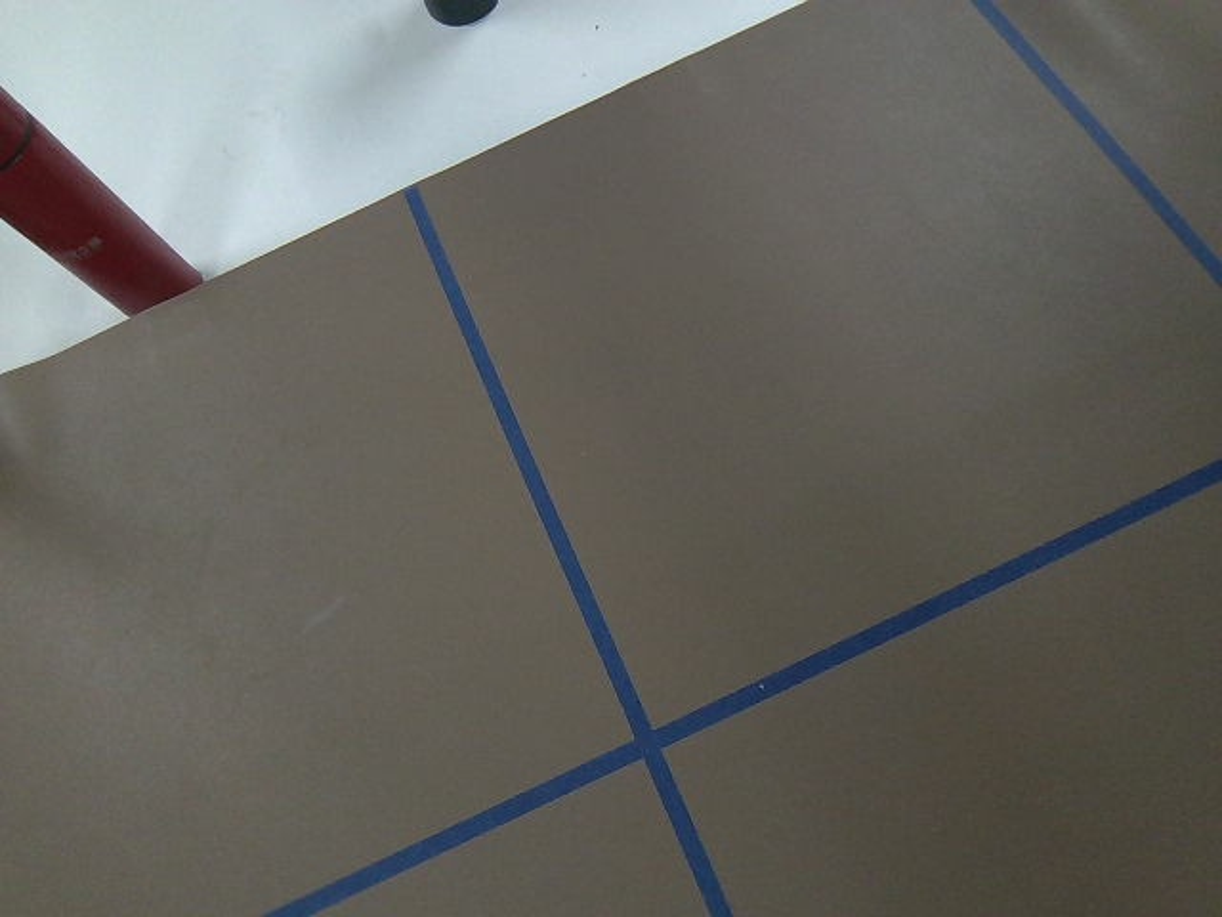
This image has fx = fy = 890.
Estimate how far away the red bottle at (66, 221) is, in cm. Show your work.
Actual span ≈ 5.5 cm
Edges: (41, 248), (102, 183)
Span in pixels = sqrt((102 - 41)^2 + (248 - 183)^2) = 89 px
Depth = focal length * actual span / span in pixels = 890 * 5.5 / 89 = 55.0 cm
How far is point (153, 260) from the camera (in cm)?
60.4
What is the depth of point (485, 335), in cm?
55.3
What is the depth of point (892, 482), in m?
0.48
